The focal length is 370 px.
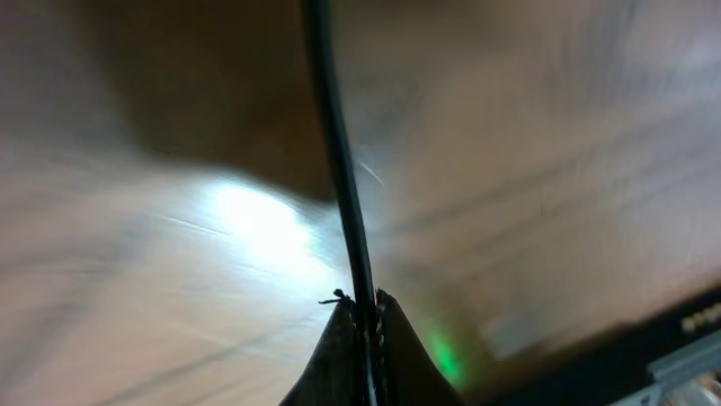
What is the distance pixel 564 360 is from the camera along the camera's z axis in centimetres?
21.6

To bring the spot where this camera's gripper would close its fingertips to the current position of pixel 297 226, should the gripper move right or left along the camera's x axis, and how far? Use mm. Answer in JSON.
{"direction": "left", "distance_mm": 18}

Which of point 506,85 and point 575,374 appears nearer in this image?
point 506,85

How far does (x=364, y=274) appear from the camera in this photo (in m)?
0.12

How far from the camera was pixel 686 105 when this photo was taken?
0.13 m

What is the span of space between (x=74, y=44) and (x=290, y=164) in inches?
2.08

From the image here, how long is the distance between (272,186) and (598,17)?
0.10 m

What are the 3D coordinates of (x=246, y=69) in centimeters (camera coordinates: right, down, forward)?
(-2.6, -3.1, 8.6)

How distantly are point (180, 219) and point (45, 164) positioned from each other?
3.2 centimetres

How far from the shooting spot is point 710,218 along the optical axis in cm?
17.4

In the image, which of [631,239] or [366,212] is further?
[631,239]

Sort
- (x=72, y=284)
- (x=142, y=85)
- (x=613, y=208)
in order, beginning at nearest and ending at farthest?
(x=142, y=85), (x=72, y=284), (x=613, y=208)

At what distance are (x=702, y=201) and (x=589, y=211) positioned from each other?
0.214 feet

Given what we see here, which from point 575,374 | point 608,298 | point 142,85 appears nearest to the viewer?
point 142,85

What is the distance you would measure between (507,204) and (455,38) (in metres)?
0.07

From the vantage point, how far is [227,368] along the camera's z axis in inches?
5.54

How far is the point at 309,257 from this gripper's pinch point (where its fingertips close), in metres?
0.04

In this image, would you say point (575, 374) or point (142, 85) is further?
point (575, 374)

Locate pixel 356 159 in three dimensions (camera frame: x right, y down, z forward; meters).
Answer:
(0.000, -0.012, 0.107)

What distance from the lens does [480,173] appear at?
122 mm

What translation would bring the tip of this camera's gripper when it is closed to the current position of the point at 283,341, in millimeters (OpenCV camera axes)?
(-28, 19, 46)

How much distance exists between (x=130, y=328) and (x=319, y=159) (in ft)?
0.28

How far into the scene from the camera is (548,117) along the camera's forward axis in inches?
4.59

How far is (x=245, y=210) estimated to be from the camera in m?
0.11

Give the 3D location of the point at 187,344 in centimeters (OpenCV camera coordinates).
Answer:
(-6.0, 5.1, 12.9)

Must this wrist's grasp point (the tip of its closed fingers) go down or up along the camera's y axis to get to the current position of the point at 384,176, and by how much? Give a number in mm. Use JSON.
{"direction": "up", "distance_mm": 42}

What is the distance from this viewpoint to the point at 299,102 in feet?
0.31
